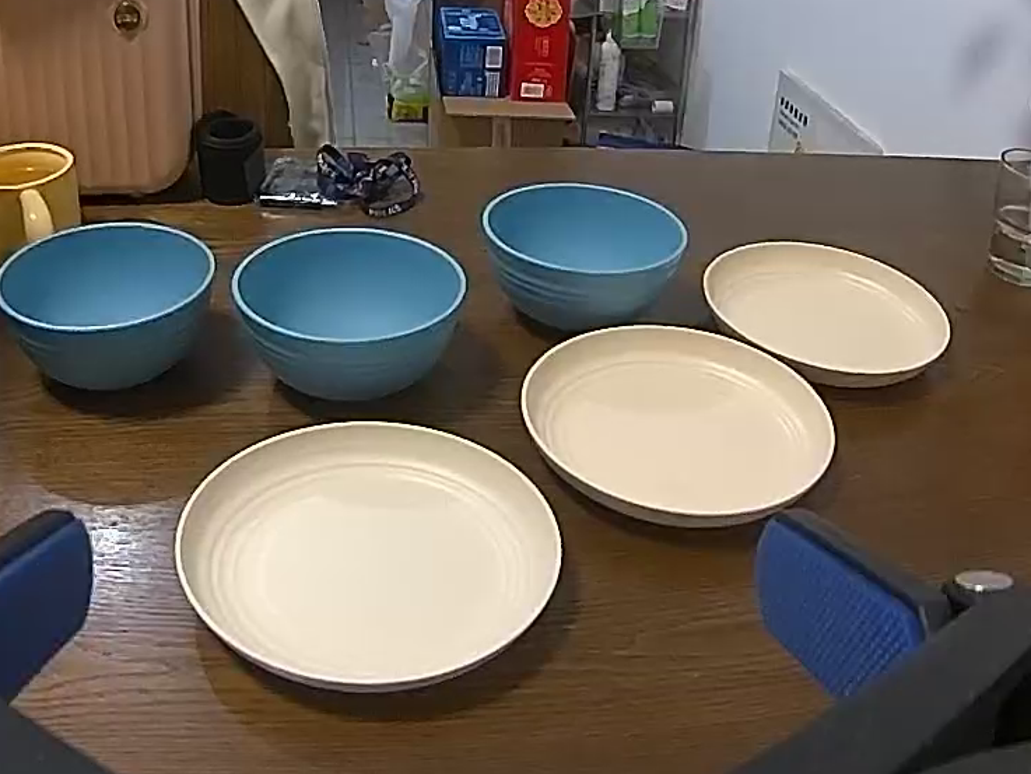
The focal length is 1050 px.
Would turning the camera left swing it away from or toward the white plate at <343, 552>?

toward

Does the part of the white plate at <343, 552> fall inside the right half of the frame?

no

